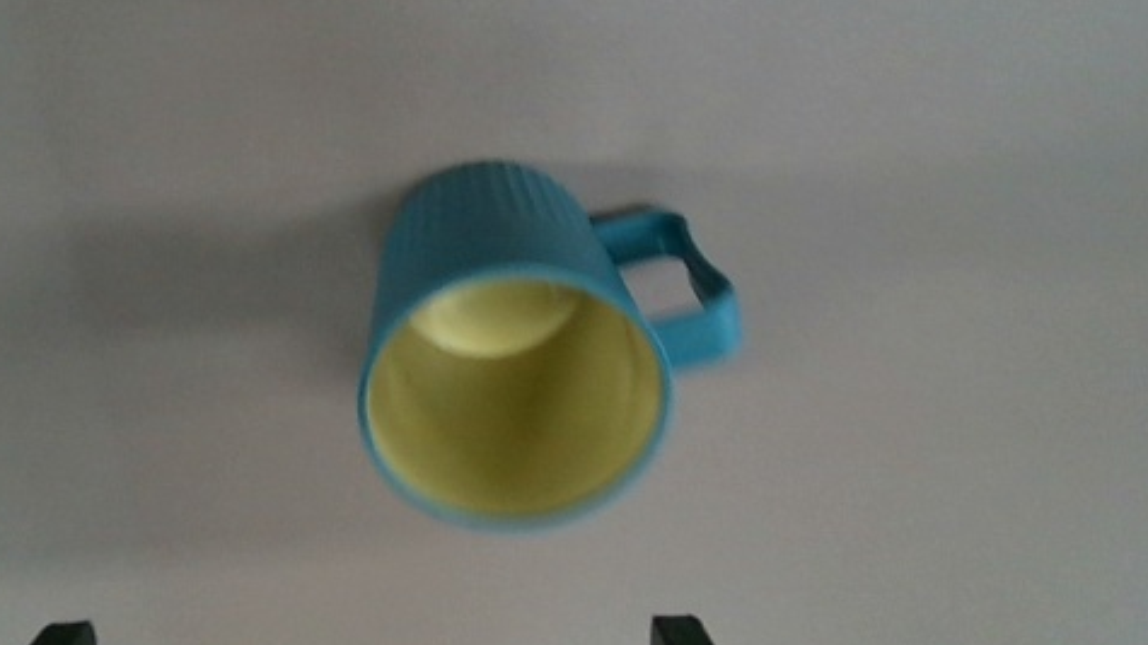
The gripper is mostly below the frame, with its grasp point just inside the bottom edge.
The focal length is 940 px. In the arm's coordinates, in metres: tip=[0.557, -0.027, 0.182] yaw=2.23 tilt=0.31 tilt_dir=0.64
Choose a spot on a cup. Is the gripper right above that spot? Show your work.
Cup: at (515, 387)
Spot straight below the gripper: (403, 249)
Offset right in the image ≈ 0.039 m
Offset up in the image ≈ -0.043 m
Image right, in the arm's axes = (cos(yaw), sin(yaw)) = (cos(2.23), sin(2.23)) = (-0.612, 0.790)
Image up, in the arm's axes = (-sin(yaw), cos(yaw)) = (-0.790, -0.612)
Move = offset right × image right + offset up × image up = 0.039 × (-0.612, 0.790) + (-0.043) × (-0.790, -0.612) = (0.010, 0.057) m
Goal = tip + move = (0.557, -0.027) + (0.010, 0.057) = (0.567, 0.030) m
Length of the move = √(0.010² + 0.057²) = 0.058 m
Lined up (within 0.02 m)? 0.058 ≥ 0.02, so no
